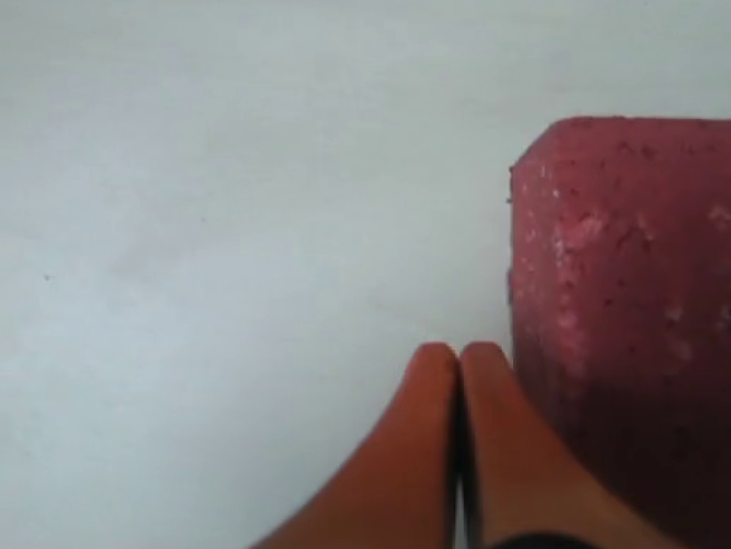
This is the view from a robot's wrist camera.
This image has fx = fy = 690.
[INFO] the loose brick near (707,331) lateral side: right
